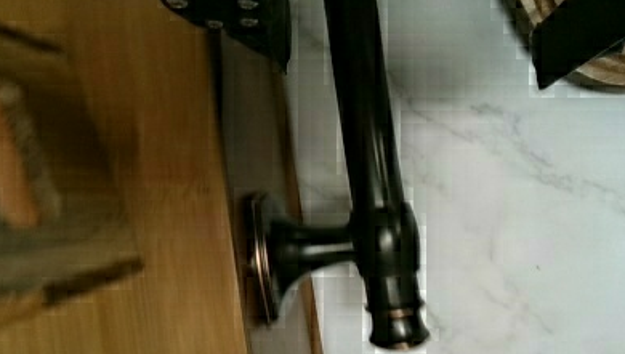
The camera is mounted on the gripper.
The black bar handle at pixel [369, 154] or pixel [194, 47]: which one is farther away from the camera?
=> The black bar handle at pixel [369, 154]
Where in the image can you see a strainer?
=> Can't see any strainer
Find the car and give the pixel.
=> Car not visible
